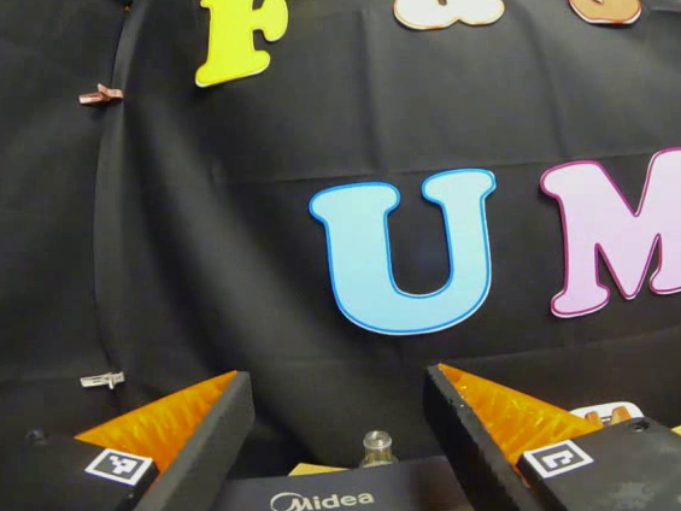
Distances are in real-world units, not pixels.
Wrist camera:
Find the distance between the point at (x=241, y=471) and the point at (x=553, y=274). About 30 inches.
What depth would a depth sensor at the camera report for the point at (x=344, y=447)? About 26 inches.
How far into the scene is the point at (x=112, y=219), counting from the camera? About 30 inches.
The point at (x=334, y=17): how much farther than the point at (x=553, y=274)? About 4 inches.
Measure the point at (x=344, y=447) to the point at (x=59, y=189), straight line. About 33 inches.
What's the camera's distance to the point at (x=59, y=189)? About 26 inches.
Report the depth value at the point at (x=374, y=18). About 27 inches.
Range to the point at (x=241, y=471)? About 28 inches.
